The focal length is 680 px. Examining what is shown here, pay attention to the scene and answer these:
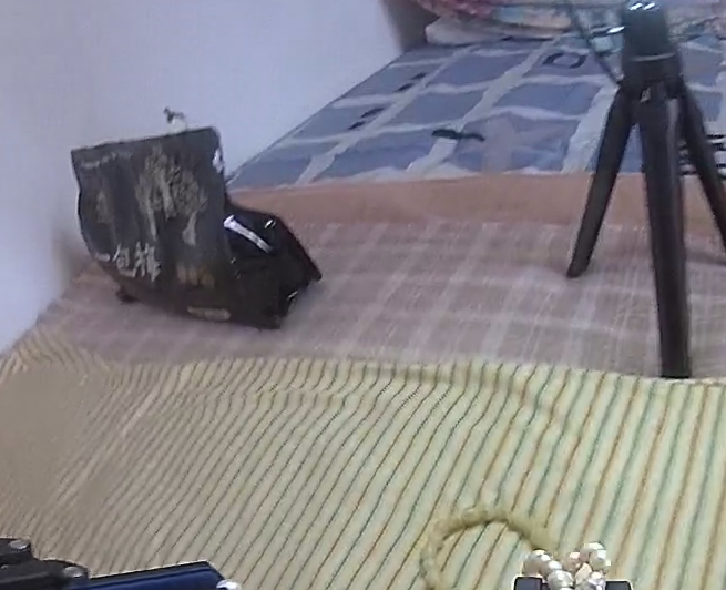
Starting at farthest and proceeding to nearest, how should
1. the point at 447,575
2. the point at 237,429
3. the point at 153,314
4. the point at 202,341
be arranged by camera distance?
1. the point at 153,314
2. the point at 202,341
3. the point at 237,429
4. the point at 447,575

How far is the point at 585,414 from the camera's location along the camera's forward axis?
1.066ft

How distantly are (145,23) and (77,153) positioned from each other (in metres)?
0.259

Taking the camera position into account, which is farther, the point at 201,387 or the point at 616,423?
the point at 201,387

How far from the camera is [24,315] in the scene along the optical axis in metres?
0.644

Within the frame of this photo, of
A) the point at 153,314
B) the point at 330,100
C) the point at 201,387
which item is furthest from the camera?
the point at 330,100

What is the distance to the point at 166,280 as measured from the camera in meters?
0.533

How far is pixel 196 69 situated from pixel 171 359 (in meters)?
0.473

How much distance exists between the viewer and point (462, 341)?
1.346 feet

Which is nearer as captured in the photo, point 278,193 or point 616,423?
point 616,423

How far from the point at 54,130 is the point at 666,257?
610 mm

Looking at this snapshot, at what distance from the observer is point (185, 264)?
508 millimetres

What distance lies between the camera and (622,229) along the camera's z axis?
47.0 centimetres

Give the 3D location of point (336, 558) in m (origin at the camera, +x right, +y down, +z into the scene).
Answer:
(-0.016, 0.119, 0.300)

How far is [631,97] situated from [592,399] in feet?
0.528

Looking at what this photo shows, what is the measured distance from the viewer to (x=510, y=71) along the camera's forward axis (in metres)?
0.932

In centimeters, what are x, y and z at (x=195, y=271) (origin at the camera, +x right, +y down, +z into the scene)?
(-12.6, -2.1, 49.9)

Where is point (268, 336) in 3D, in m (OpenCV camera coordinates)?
(-0.067, 0.028, 0.482)

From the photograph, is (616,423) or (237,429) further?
(237,429)

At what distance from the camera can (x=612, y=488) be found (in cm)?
28.3

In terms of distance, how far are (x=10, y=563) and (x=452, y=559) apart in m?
0.186

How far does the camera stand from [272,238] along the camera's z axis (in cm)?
48.7

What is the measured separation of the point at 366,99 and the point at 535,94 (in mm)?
299
